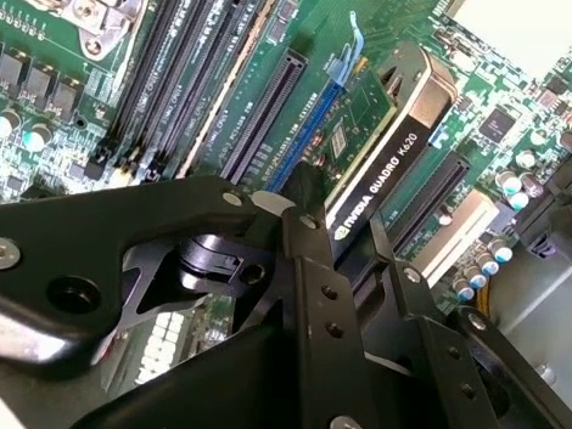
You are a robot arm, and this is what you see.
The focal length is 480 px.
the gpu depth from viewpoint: 0.130 m.
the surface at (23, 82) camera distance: 0.190 m.
